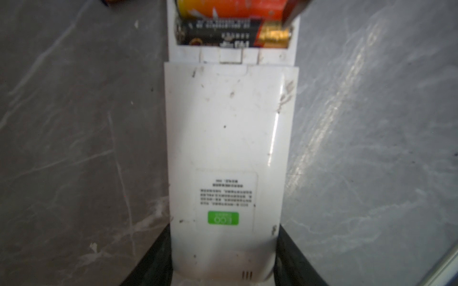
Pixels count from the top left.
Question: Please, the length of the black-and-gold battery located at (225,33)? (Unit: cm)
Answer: roughly 4.7 centimetres

